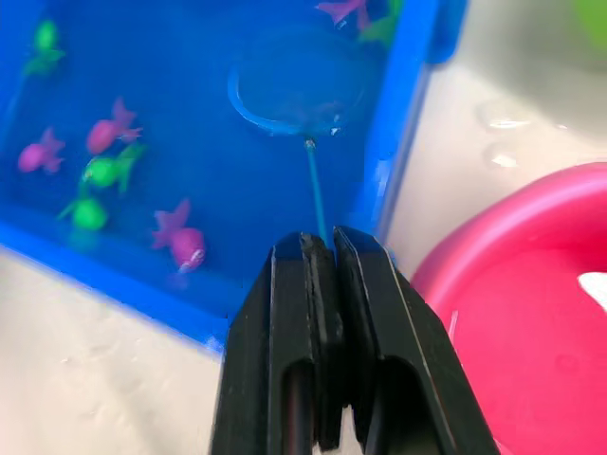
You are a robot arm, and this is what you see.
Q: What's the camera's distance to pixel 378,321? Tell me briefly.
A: Close to 2.4 in.
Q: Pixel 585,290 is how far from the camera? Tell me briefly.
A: 6.0 in or so.
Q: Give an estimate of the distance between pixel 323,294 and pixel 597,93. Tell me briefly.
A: approx 7.2 in
